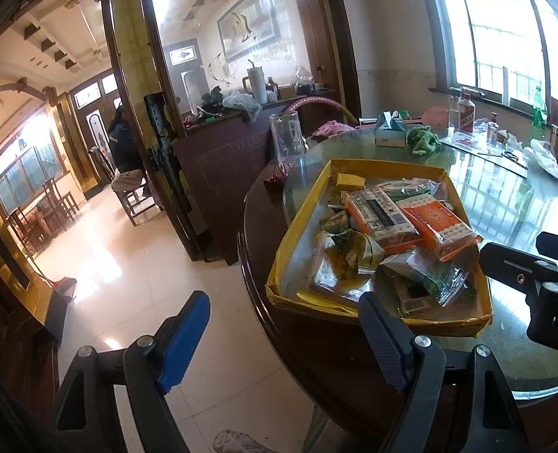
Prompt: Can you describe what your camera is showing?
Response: My black gripper fingers are in front of a round table holding a shallow tray of packaged items, in a bright room with a tiled floor, a dark wooden counter and wooden chairs in the background.

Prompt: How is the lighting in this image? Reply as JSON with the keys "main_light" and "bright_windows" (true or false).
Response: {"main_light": "daylight", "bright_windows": true}

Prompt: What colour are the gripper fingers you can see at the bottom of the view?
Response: The gripper fingers are black.

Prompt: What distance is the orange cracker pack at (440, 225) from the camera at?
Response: 8.8 in from the camera.

